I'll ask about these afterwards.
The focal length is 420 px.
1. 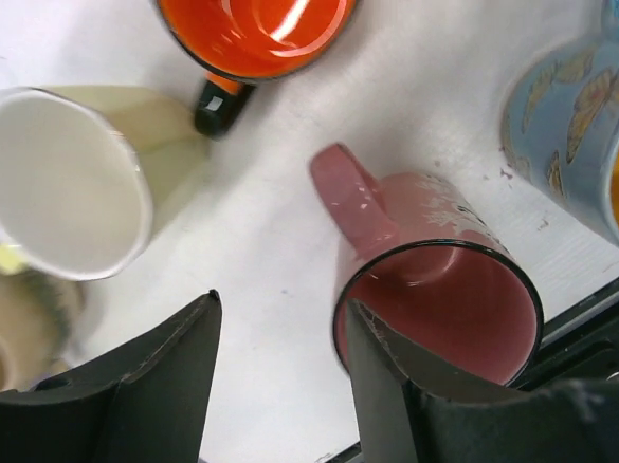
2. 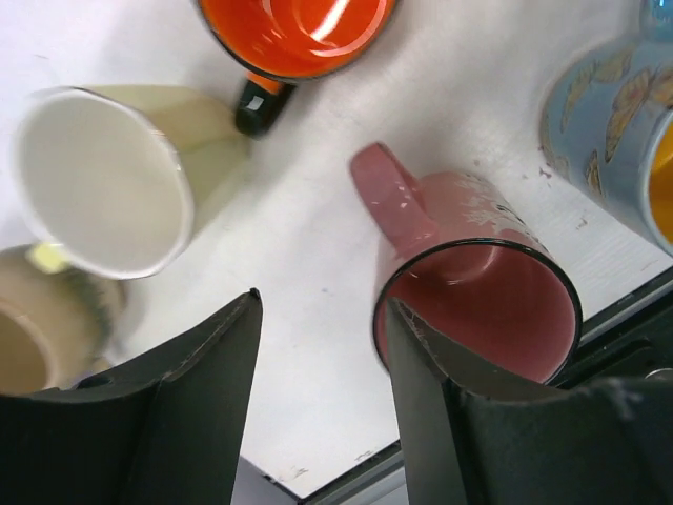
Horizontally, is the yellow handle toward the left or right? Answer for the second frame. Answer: Left
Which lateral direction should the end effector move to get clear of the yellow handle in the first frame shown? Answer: Right
